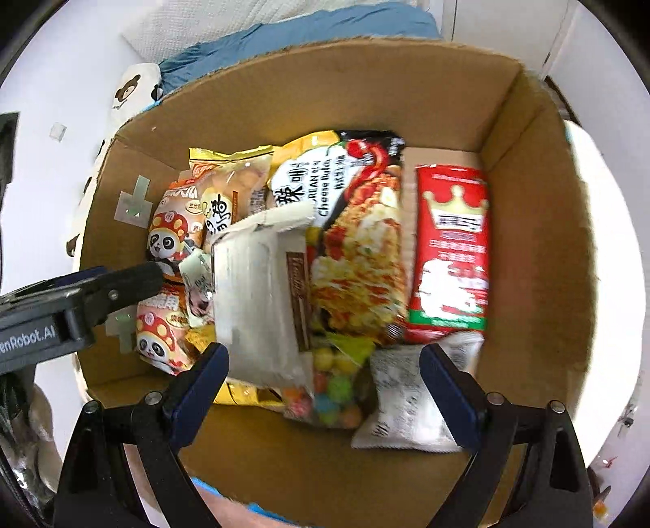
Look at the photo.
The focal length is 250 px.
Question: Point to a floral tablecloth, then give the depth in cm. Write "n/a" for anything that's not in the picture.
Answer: n/a

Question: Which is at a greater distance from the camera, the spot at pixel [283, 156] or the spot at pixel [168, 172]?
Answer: The spot at pixel [168, 172]

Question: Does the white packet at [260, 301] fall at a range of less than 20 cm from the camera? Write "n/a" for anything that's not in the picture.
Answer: Yes

